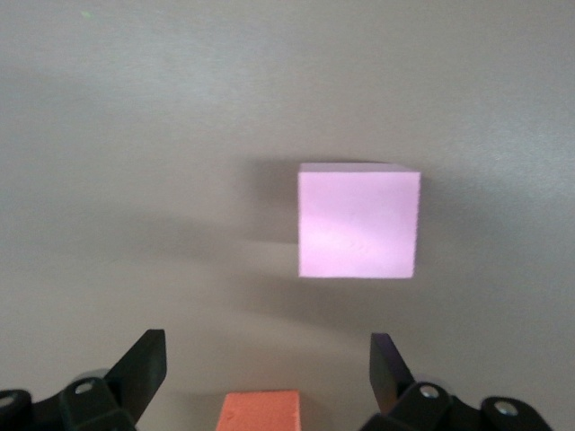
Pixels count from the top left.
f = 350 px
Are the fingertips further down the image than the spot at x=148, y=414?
No.

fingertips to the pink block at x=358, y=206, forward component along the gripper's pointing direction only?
2.8 centimetres.

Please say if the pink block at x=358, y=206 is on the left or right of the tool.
Right.

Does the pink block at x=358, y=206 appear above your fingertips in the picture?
Yes.

